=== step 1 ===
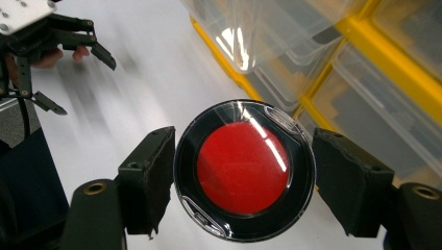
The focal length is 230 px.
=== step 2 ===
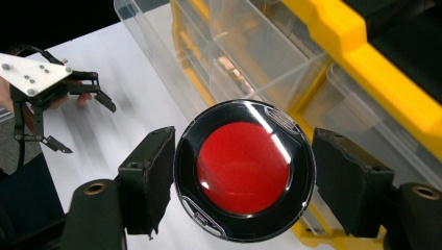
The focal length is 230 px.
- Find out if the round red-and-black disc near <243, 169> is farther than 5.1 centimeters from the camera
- yes
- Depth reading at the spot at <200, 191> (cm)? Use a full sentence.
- From the lens, the spot at <200, 191> is about 7.9 centimeters away.
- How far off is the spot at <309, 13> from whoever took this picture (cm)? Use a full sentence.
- The camera is separated from the spot at <309, 13> by 12.9 centimeters.
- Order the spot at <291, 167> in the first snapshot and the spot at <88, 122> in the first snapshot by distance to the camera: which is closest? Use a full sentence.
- In the comparison between the spot at <291, 167> in the first snapshot and the spot at <88, 122> in the first snapshot, the closer to the camera is the spot at <291, 167> in the first snapshot.
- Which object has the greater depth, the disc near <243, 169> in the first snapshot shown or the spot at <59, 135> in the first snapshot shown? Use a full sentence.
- Out of the disc near <243, 169> in the first snapshot shown and the spot at <59, 135> in the first snapshot shown, the one further from the camera is the spot at <59, 135> in the first snapshot shown.
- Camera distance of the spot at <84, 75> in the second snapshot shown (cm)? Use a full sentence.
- As far as I can tell, the spot at <84, 75> in the second snapshot shown is 36.1 centimeters from the camera.
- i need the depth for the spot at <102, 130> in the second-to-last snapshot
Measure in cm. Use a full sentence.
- Along the camera's viewing axis, the spot at <102, 130> in the second-to-last snapshot is 34.7 centimeters out.
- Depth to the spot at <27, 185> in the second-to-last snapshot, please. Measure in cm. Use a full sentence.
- The camera is separated from the spot at <27, 185> in the second-to-last snapshot by 39.9 centimeters.
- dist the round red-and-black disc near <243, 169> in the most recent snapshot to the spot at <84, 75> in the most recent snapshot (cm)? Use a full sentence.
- The estimated distance from the spot at <84, 75> in the most recent snapshot to the round red-and-black disc near <243, 169> in the most recent snapshot is 37.2 centimeters.
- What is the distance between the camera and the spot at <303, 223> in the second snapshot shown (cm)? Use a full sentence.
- The camera is separated from the spot at <303, 223> in the second snapshot shown by 33.6 centimeters.
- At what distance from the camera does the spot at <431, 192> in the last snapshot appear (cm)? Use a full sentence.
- From where the picture was taken, the spot at <431, 192> in the last snapshot is about 6.1 centimeters away.
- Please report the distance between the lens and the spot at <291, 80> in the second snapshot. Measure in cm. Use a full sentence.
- The range from the camera to the spot at <291, 80> in the second snapshot is 15.5 centimeters.
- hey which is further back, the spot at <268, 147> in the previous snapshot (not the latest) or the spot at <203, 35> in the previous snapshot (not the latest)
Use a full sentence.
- Between the spot at <268, 147> in the previous snapshot (not the latest) and the spot at <203, 35> in the previous snapshot (not the latest), the more distant from the lens is the spot at <203, 35> in the previous snapshot (not the latest).
